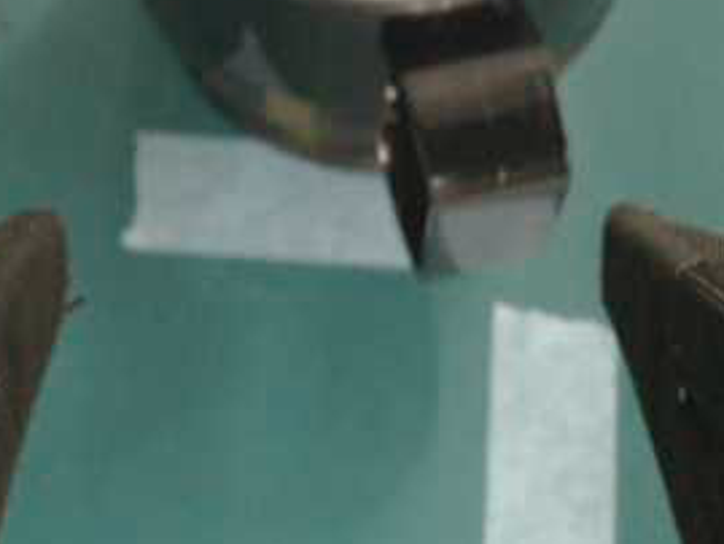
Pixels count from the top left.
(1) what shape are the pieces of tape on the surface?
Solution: rectangular strips
(2) i need the depth for the spot located at (265, 49)
Measure in mm. Leave out the unit.
Solution: 253
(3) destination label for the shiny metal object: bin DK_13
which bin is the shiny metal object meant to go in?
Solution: bin DK_13
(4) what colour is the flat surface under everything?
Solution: teal green
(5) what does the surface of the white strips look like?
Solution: they look slightly wrinkled and papery, with uneven torn-looking ends.
